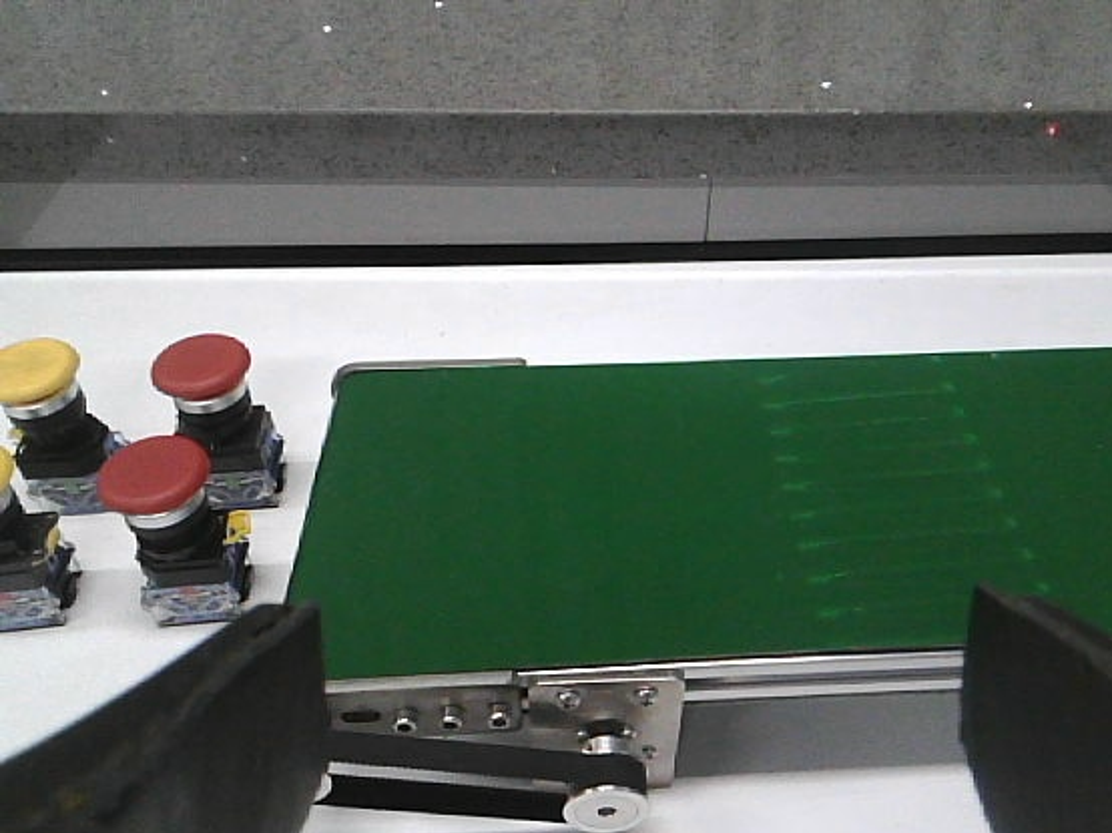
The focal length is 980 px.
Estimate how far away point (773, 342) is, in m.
0.54
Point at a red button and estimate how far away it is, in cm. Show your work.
Pixel: (203, 366)
Opposite edges: (153, 367), (247, 367)
Apparent size = 247 - 153 = 94 px
Actual size ≈ 3.6 cm
Distance from the camera = focal length × actual size / apparent size = 980 × 3.6 / 94 = 37.5 cm
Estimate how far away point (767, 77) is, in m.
0.56
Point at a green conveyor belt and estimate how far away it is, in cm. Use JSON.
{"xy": [605, 512], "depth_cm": 35.4}
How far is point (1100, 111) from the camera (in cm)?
53.5
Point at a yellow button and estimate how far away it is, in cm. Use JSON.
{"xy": [37, 370], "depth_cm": 39.5}
